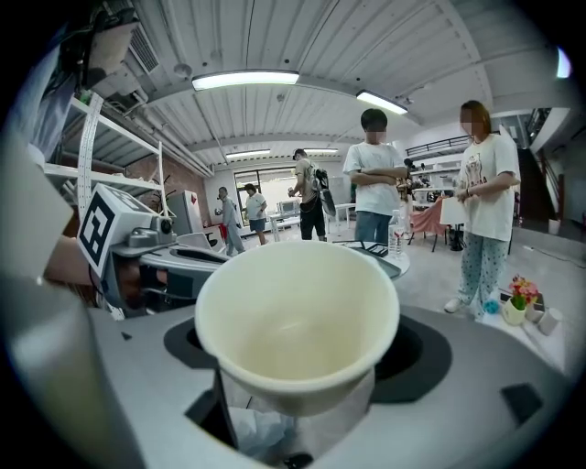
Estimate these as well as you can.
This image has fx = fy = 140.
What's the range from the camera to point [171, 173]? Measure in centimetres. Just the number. 231.2
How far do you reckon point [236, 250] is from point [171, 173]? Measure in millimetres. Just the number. 2316
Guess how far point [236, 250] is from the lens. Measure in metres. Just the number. 2.974
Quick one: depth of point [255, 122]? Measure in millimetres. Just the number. 2509
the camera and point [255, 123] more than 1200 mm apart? yep
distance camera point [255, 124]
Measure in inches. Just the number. 102.1
